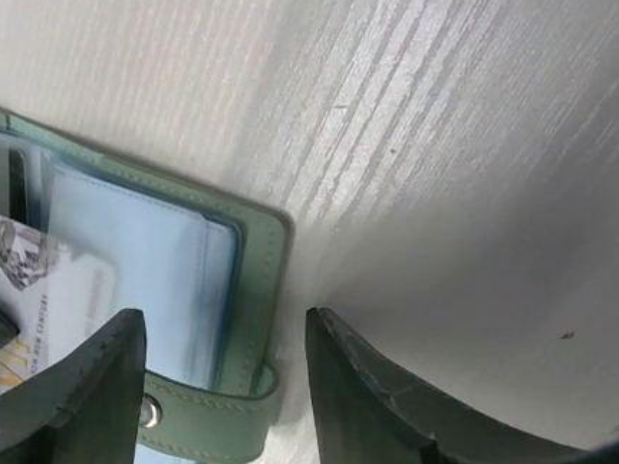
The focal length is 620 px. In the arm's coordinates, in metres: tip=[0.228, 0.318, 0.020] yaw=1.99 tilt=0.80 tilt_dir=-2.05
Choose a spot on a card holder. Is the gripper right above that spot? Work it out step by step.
Card holder: at (206, 425)
Going straight down, the gripper lands at: (245, 306)
Offset right in the picture ≈ -0.004 m
Offset up in the picture ≈ -0.030 m
Picture right, in the arm's axes = (cos(yaw), sin(yaw)) = (cos(1.99), sin(1.99)) = (-0.407, 0.913)
Picture up, in the arm's axes = (-sin(yaw), cos(yaw)) = (-0.913, -0.407)
Move = offset right × picture right + offset up × picture up = -0.004 × (-0.407, 0.913) + (-0.030) × (-0.913, -0.407) = (0.029, 0.009) m
Target = tip + move = (0.228, 0.318) + (0.029, 0.009) = (0.257, 0.327) m
Distance to move = √(0.029² + 0.009²) = 0.030 m
Lined up (within 0.02 m)? 0.030 ≥ 0.02, so no
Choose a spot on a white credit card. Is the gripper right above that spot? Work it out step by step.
White credit card: at (25, 272)
Going straight down, the gripper lands at: (245, 306)
Offset right in the picture ≈ -0.073 m
Offset up in the picture ≈ -0.001 m
Picture right, in the arm's axes = (cos(yaw), sin(yaw)) = (cos(1.99), sin(1.99)) = (-0.407, 0.913)
Picture up, in the arm's axes = (-sin(yaw), cos(yaw)) = (-0.913, -0.407)
Move = offset right × picture right + offset up × picture up = -0.073 × (-0.407, 0.913) + (-0.001) × (-0.913, -0.407) = (0.031, -0.066) m
Target = tip + move = (0.228, 0.318) + (0.031, -0.066) = (0.259, 0.252) m
Distance to move = √(0.031² + (-0.066)²) = 0.073 m
Lined up (within 0.02 m)? 0.073 ≥ 0.02, so no
